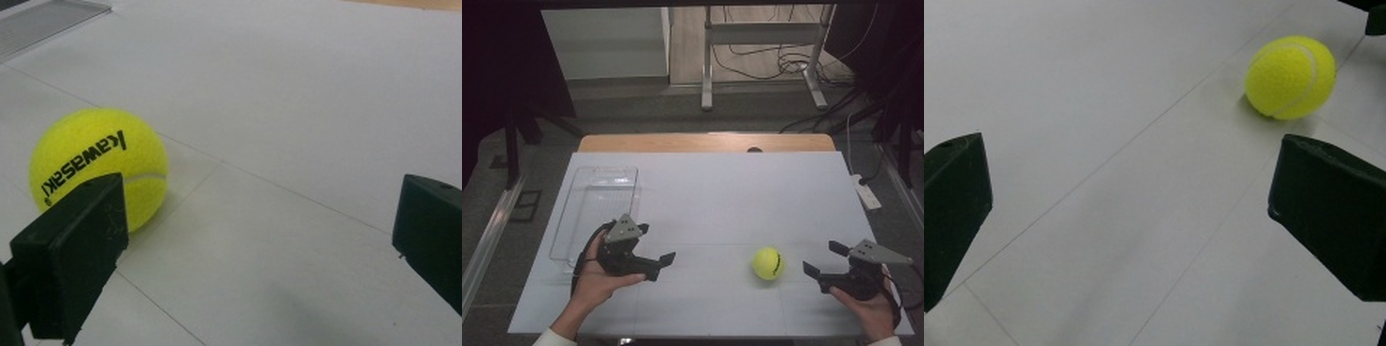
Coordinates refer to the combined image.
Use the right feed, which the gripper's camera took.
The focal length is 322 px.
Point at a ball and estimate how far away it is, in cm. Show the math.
Pixel: (1290, 78)
Opposite edges: (1290, 36), (1290, 119)
Apparent size = 119 − 36 = 83 px
Actual size ≈ 6.6 cm
Depth = focal length × actual size / apparent size = 322 × 6.6 / 83 = 25.6 cm
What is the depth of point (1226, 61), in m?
0.331
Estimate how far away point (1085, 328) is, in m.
0.174
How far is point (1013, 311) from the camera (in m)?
0.175
